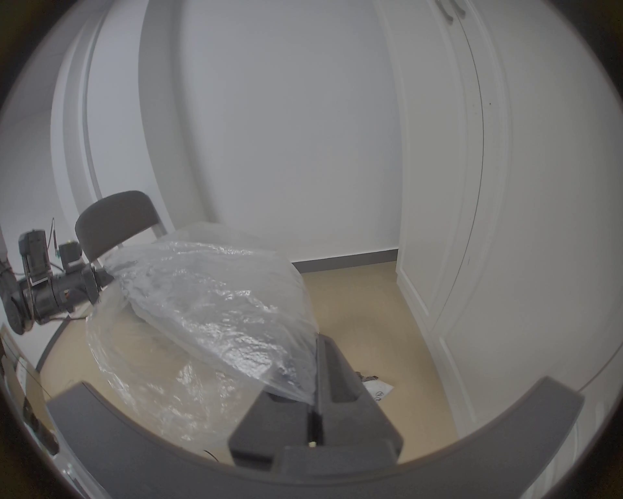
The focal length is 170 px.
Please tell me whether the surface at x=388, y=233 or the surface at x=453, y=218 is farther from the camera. the surface at x=388, y=233
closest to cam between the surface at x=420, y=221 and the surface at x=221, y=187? the surface at x=420, y=221
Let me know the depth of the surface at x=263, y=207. roughly 900 mm
